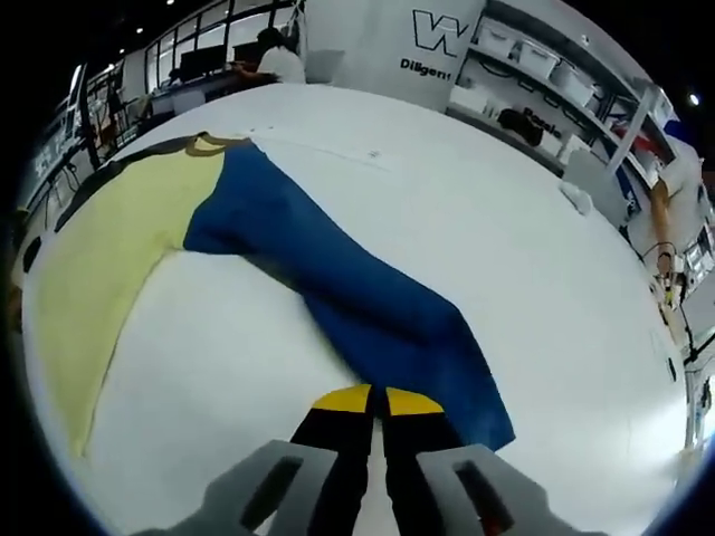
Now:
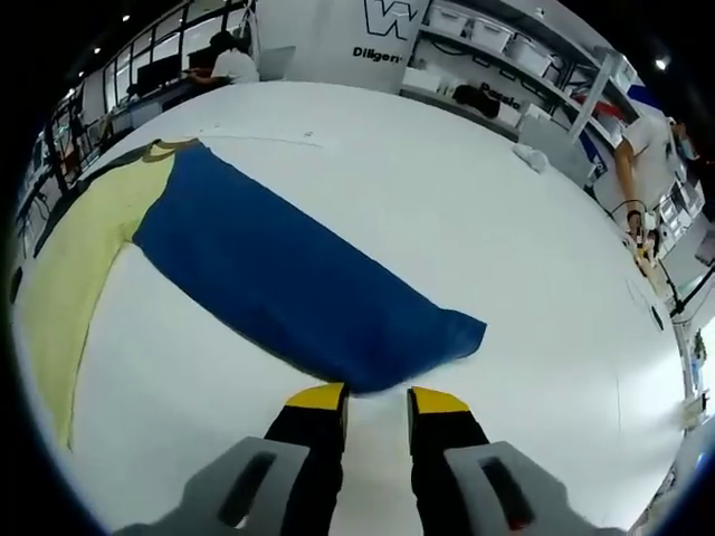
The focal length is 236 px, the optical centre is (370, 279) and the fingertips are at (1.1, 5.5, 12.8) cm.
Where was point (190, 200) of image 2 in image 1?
[242, 206]
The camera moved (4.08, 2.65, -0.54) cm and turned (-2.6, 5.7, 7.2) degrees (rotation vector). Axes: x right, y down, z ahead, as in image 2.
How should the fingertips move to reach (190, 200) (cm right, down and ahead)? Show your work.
Match in image 1: (242, 206)
Lens distortion: too large to triangulate
Depth by eye ~ 17.4 cm
Right of the camera ~ -17.8 cm
Down from the camera ~ -7.9 cm
From the fingertips = (right, down, depth) - fingertips = (-17.8, -7.9, 17.4) - (1.1, 5.5, 12.8) = (-18.9, -13.4, 4.6) cm
Would closing now pinch that exact spot? no
